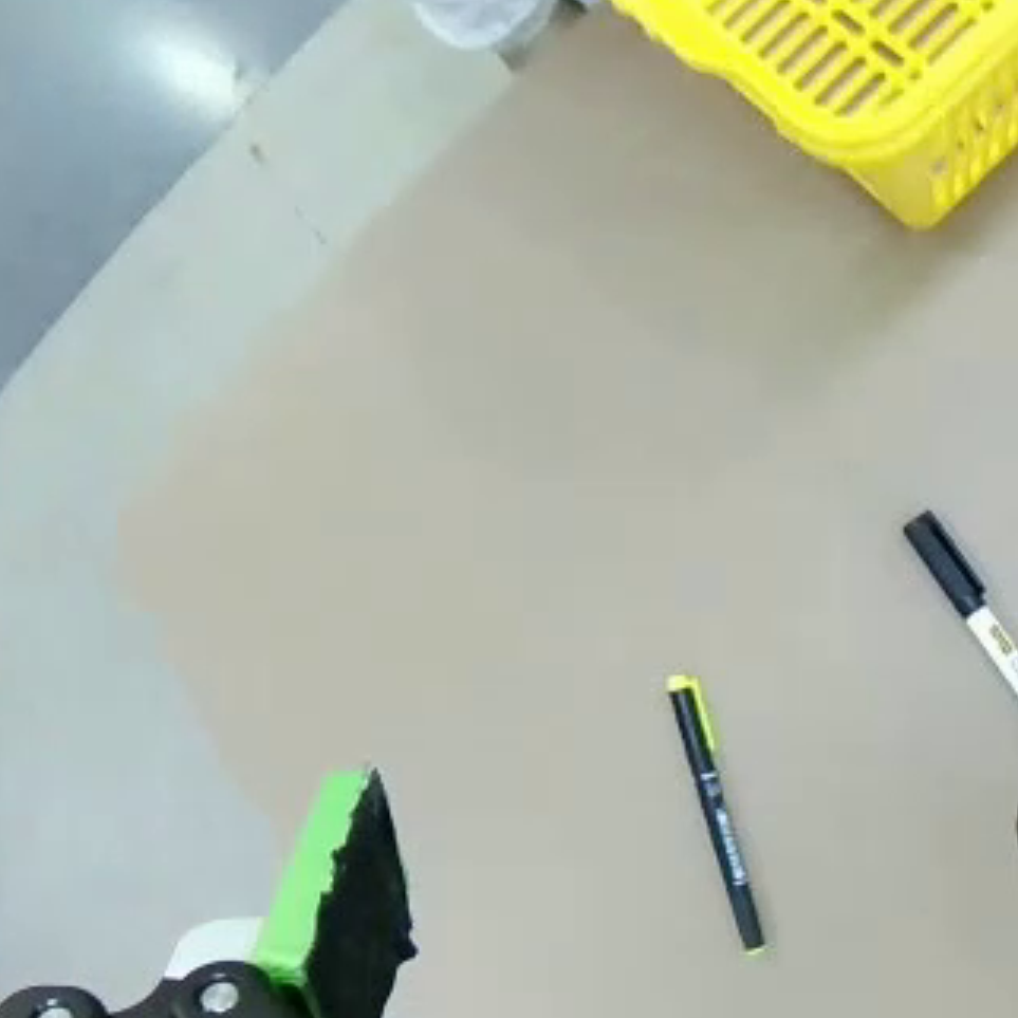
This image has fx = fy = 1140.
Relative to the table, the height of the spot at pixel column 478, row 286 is 0 mm.
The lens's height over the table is 523 mm.
